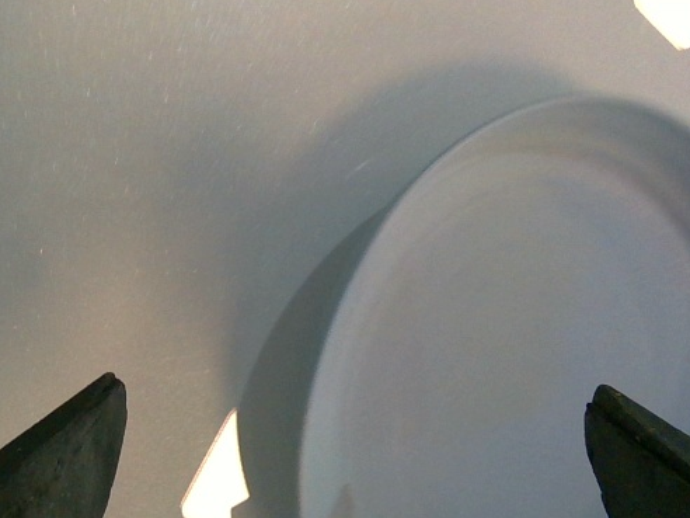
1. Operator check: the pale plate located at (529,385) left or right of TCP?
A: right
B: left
A: right
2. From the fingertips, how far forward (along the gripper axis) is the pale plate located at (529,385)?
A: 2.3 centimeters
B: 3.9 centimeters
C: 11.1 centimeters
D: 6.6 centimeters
D: 6.6 centimeters
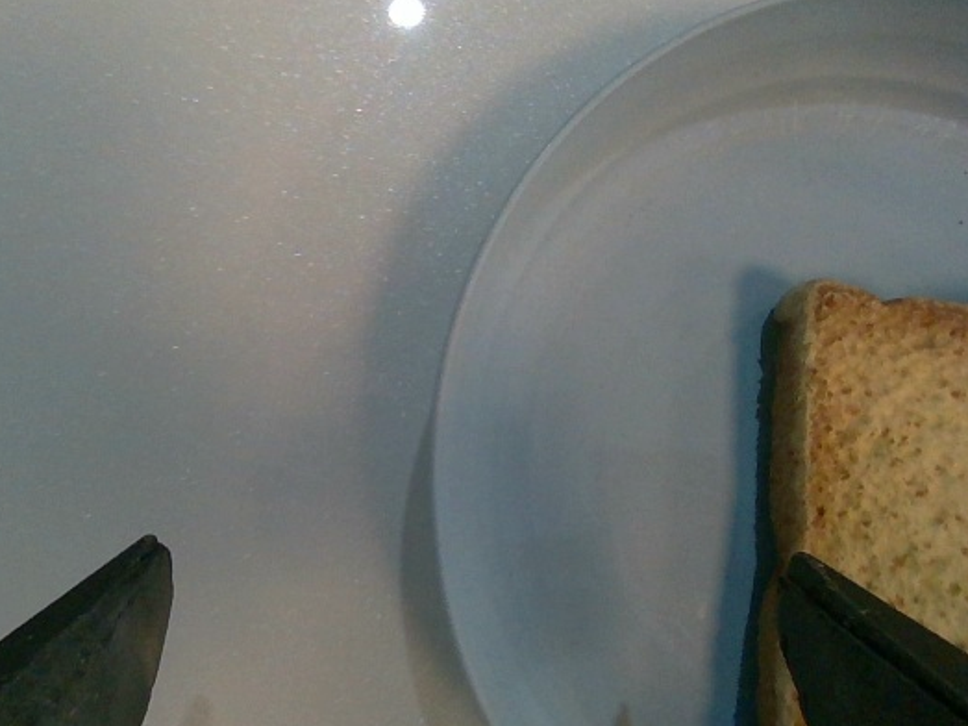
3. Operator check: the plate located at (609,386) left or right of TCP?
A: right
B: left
A: right
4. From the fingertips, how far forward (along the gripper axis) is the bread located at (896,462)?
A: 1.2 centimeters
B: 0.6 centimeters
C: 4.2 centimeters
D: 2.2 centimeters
C: 4.2 centimeters
